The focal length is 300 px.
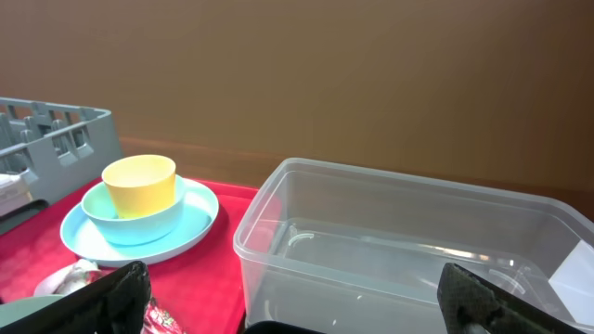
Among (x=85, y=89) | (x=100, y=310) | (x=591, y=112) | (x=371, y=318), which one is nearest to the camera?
(x=100, y=310)

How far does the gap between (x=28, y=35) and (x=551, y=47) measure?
3.184ft

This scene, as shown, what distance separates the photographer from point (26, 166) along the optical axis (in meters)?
0.39

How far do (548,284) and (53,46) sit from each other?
35.86 inches

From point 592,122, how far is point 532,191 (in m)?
0.15

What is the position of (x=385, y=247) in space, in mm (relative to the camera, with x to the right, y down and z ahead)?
(116, 103, 382)

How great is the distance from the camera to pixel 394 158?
0.59 meters

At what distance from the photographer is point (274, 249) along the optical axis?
14.10 inches

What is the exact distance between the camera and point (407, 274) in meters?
0.34

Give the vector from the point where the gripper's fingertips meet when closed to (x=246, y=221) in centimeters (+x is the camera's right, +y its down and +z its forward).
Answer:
(-4.0, 1.2, 15.9)

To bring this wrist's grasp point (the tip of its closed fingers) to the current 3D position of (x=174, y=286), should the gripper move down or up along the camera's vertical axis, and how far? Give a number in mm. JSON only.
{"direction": "down", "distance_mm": 90}

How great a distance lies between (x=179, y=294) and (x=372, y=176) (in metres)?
0.24

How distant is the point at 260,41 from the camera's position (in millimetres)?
546

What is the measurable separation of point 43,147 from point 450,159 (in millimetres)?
656

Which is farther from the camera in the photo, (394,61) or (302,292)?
(394,61)

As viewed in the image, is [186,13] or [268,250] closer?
[268,250]

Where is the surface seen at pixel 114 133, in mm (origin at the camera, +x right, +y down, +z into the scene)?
(-306, -56, 510)

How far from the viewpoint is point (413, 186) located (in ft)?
1.13

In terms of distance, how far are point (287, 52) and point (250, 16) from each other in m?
0.09

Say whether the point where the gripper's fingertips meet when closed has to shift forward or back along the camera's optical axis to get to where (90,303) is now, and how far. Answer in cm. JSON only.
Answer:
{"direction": "back", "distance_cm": 2.7}

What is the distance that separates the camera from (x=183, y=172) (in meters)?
0.54

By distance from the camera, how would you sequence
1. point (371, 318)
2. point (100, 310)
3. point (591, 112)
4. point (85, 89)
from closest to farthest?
point (100, 310) → point (371, 318) → point (591, 112) → point (85, 89)

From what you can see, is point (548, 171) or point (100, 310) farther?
point (548, 171)

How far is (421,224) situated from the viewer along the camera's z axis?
364 mm

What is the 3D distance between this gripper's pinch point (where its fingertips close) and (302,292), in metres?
0.16

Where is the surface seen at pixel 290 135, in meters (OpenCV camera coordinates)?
(-0.007, -0.061, 0.614)

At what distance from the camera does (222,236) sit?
0.39m
